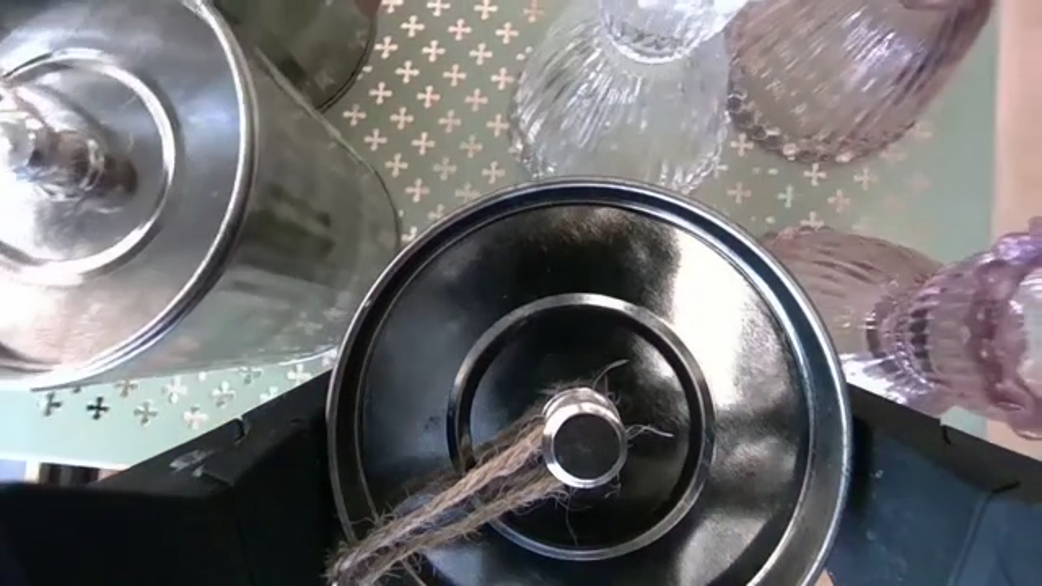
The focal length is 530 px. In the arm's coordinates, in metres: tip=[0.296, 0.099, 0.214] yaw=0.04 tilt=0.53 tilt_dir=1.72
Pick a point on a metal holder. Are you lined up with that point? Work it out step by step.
Metal holder: at (588, 391)
Going straight down, the gripper lands at: (573, 391)
Offset right in the picture ≈ 0.001 m
Offset up in the picture ≈ 0.000 m
Picture right, in the arm's axes = (cos(yaw), sin(yaw)) = (cos(0.04), sin(0.04)) = (0.999, 0.040)
Picture up, in the arm's axes = (-sin(yaw), cos(yaw)) = (-0.040, 0.999)
Move = offset right × picture right + offset up × picture up = 0.001 × (0.999, 0.040) + 0.000 × (-0.040, 0.999) = (0.001, 0.000) m
Target = tip + move = (0.296, 0.099) + (0.001, 0.000) = (0.297, 0.099) m
Distance to move = √(0.001² + 0.000²) = 0.001 m
Lined up (within 0.02 m)? 0.001 < 0.02, so yes
